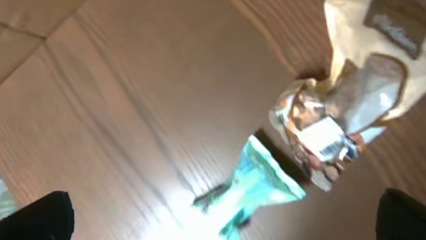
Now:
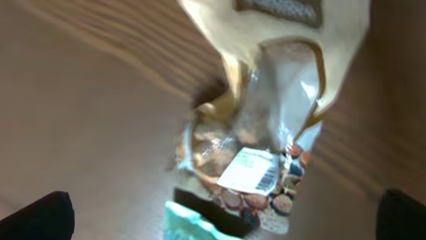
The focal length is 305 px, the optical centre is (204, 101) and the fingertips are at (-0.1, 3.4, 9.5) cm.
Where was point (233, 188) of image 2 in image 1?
[304, 145]
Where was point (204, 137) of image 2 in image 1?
[304, 99]
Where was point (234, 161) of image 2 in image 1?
[316, 124]
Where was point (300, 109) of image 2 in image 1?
[373, 111]
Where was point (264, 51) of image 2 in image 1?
[370, 59]
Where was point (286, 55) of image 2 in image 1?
[382, 69]
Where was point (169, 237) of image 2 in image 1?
[245, 158]
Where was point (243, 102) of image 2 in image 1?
[339, 87]
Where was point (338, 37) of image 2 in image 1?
[424, 71]
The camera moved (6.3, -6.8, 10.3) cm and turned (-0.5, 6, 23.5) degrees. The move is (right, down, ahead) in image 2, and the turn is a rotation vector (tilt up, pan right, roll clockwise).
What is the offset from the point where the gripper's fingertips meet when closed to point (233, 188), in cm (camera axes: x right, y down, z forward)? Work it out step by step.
Same point in image 1: (304, 145)
Lens distortion: small
Corrected for the turn = (304, 145) rotated by (0.5, -6, -23.5) degrees = (279, 105)
Shift in y = 105 − 188 = -83 px
Pixels from centre = 105 − 101 = 4 px
Depth = (focal length × move down − pixels from centre × move ahead) / shift = (305 × (-6.8) − 4 × 10.3) / (-83) = (-2074 − 41.2) / (-83) = -2115.2 / (-83) = 25.5 cm
Right of the camera = (x − centre x) × depth / focal length = (233 − 204) × 25.5 / 305 = 2.4 cm
Down from the camera = (y − centre y) × depth / focal length = (188 − 101) × 25.5 / 305 = 7.3 cm
From the fingertips = (right, down, depth) − fingertips = (2.4, 7.3, 25.5) − (-0.1, 3.4, 9.5) = (2.5, 3.9, 16.0) cm
Between the fingers? no
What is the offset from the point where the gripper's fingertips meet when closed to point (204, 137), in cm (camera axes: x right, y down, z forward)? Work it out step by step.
Same point in image 1: (304, 99)
Lens distortion: small
Corrected for the turn = (304, 99) rotated by (0.5, -6, -23.5) degrees = (261, 64)
Shift in y = 64 − 137 = -73 px
Pixels from centre = 64 − 101 = -37 px
Depth = (focal length × move down − pixels from centre × move ahead) / shift = (305 × (-6.8) − (-37) × 10.3) / (-73) = (-2074 − (-381.1)) / (-73) = -1692.9 / (-73) = 23.2 cm
Right of the camera = (x − centre x) × depth / focal length = (204 − 204) × 23.2 / 305 = 0.0 cm
Down from the camera = (y − centre y) × depth / focal length = (137 − 101) × 23.2 / 305 = 2.7 cm
From the fingertips = (right, down, depth) − fingertips = (0.0, 2.7, 23.2) − (-0.1, 3.4, 9.5) = (0.1, -0.7, 13.7) cm
Between the fingers? no
